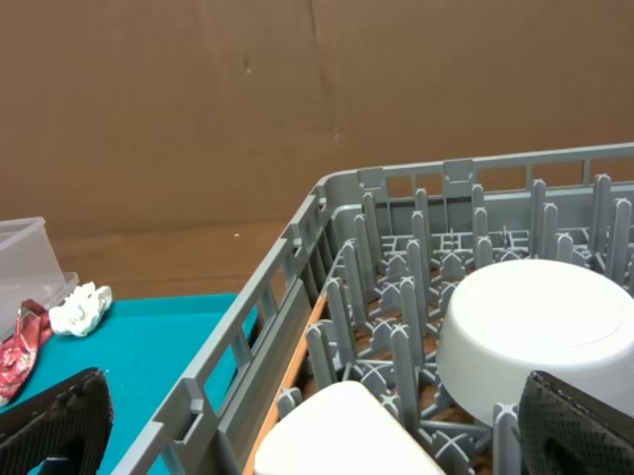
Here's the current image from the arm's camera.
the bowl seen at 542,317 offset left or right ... 12.1 centimeters to the right
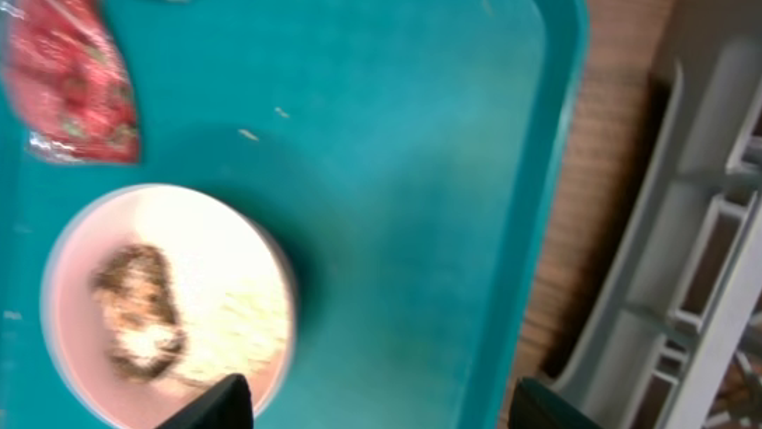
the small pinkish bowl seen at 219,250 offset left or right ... 8.2 centimeters to the left
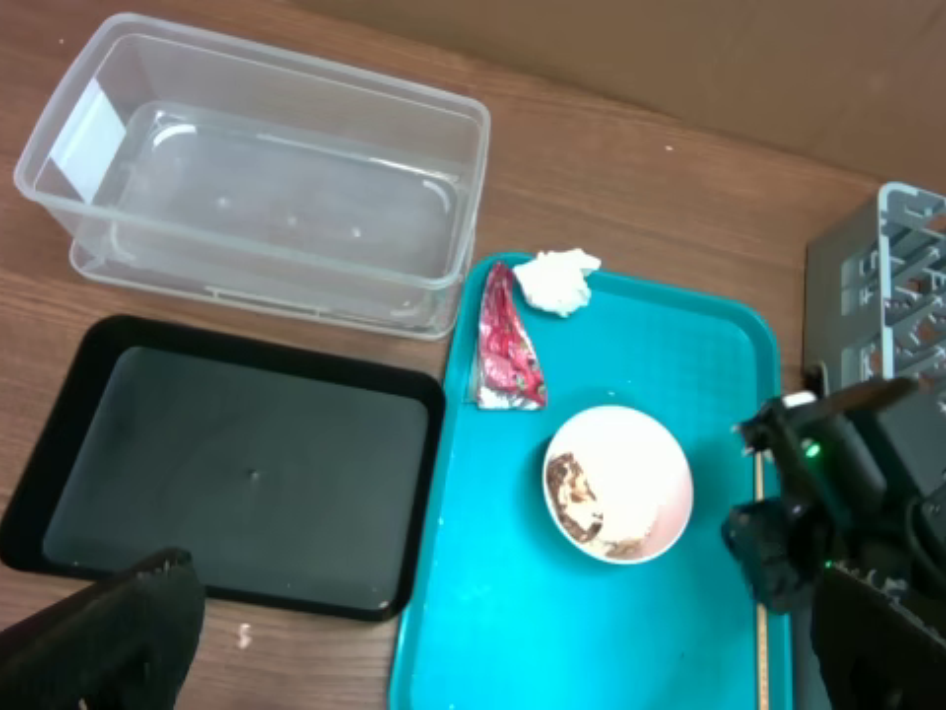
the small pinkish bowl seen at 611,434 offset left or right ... 8.2 centimeters to the right
